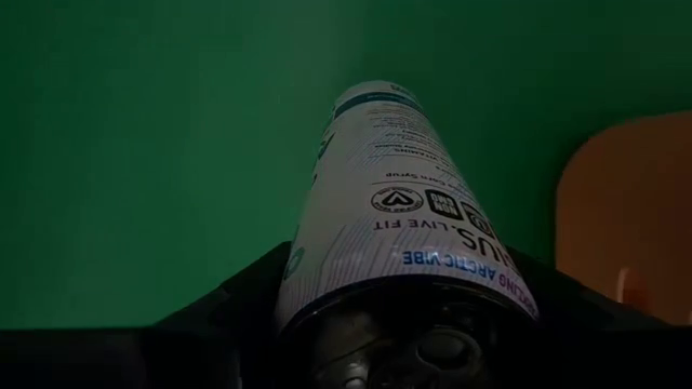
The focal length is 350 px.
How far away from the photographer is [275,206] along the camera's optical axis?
23.4 centimetres

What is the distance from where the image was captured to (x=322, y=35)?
0.671 ft

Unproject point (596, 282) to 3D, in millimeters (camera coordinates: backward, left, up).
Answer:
(-168, -119, -42)

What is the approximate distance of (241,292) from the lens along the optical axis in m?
0.071

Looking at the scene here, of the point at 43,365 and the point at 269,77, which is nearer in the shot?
the point at 43,365

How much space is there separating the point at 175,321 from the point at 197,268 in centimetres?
20.7

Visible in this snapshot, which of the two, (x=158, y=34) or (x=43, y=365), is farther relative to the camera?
(x=158, y=34)

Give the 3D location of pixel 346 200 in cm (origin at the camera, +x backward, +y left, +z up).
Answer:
(-8.6, 0.1, -0.1)

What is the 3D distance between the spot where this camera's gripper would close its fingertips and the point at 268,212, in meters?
0.142

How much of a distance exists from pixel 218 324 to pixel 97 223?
242 mm

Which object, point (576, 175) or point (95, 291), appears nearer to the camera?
point (576, 175)

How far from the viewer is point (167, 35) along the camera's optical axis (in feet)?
0.686

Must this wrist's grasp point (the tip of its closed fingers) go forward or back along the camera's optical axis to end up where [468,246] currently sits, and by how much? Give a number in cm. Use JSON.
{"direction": "back", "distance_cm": 3.9}

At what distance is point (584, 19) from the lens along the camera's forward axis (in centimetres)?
19.4

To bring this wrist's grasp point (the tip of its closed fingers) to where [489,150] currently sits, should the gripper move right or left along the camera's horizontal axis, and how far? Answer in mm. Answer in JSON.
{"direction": "right", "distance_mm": 76}

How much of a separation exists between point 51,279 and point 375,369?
11.76 inches

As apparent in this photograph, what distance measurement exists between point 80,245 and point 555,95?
1.090 feet

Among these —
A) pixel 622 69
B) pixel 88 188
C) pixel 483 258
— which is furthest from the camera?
pixel 88 188

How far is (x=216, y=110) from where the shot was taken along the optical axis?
0.219m

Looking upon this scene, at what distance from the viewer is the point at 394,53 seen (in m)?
0.205

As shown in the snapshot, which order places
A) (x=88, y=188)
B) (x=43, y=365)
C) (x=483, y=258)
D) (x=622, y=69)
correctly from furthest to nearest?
(x=88, y=188), (x=622, y=69), (x=483, y=258), (x=43, y=365)

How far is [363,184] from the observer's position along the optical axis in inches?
3.51

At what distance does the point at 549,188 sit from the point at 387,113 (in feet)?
0.472

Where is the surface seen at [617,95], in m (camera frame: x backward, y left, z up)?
(-0.203, -0.157, 0.059)

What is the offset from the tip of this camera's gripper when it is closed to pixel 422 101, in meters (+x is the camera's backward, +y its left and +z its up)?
(-0.101, -0.033, 0.076)

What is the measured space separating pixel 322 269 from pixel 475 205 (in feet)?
0.150

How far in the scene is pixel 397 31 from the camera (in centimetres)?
20.2
